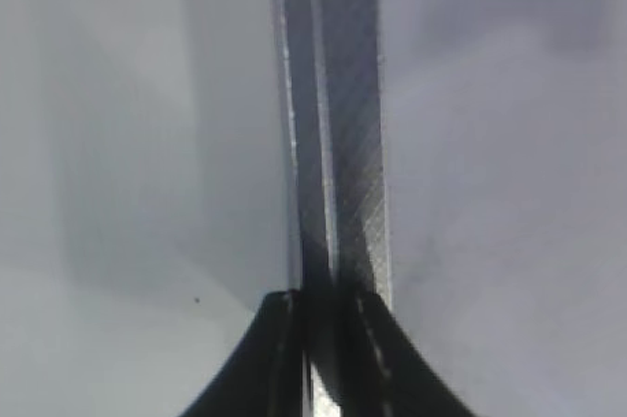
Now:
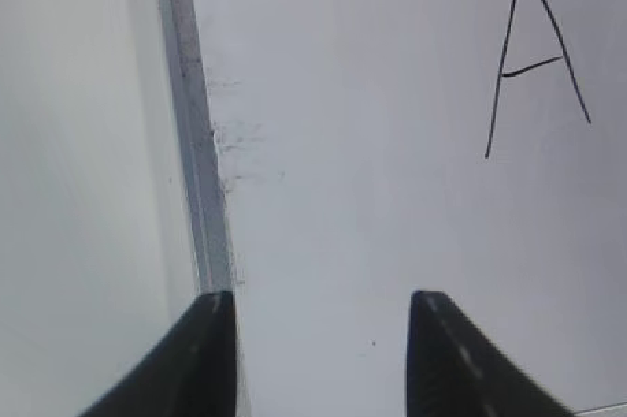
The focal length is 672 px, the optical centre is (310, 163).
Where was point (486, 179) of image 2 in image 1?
out of view
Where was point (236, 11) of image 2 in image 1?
[475, 198]
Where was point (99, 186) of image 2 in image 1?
out of view
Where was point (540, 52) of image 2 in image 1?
out of view
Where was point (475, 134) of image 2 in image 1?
out of view
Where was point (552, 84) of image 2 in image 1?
out of view
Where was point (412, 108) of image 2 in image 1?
out of view
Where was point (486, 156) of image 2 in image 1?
out of view
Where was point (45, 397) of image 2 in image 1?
out of view
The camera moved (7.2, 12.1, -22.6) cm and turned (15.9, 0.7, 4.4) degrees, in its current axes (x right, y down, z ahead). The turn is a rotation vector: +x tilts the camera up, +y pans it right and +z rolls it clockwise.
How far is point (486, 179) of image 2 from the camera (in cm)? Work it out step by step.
Match in image 1: out of view, so can't triangulate
Estimated depth: about 36.8 cm
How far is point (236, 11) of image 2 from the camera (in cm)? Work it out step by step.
Match in image 1: (475, 198)
Lens distortion: small
Corrected for the turn = (475, 198) rotated by (-15.9, -0.7, -4.4) degrees = (484, 379)
Parallax in y = 379 - 11 = 368 px
Pixels from centre = 379 - 163 = 216 px
Depth = (focal length * move down - pixels from centre * move ahead) / parallax = (672 * 12.1 - 216 * (-22.6)) / 368 = (8131.2 - (-4881.6)) / 368 = 13012.8 / 368 = 35.4 cm
